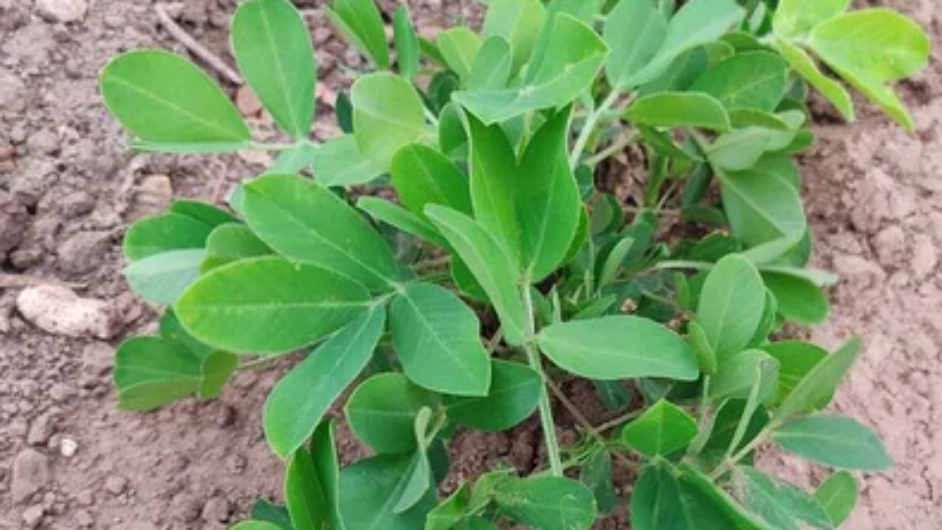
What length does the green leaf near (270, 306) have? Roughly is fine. around 5 centimeters
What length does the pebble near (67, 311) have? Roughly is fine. around 3 centimeters
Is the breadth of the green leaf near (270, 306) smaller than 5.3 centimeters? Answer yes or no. yes
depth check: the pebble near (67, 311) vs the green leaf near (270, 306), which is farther the pebble
